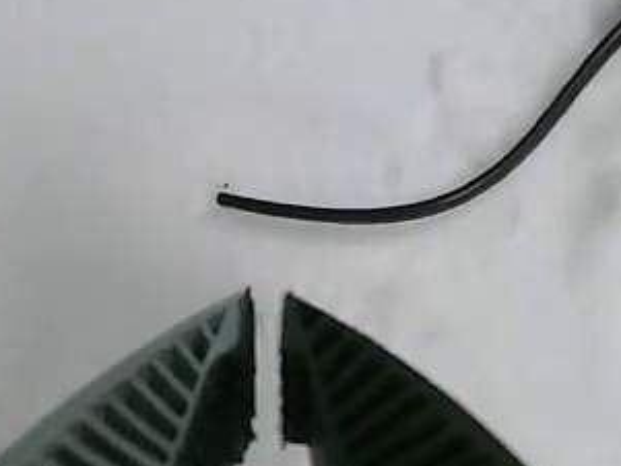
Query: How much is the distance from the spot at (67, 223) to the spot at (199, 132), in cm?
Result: 3.7 cm
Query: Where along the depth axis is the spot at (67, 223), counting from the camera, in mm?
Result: 215 mm
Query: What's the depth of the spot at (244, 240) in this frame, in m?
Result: 0.204 m
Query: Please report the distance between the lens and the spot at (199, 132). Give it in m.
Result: 0.216 m
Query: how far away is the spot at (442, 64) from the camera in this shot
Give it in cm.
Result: 20.9 cm
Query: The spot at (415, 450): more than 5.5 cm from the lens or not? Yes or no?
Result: yes
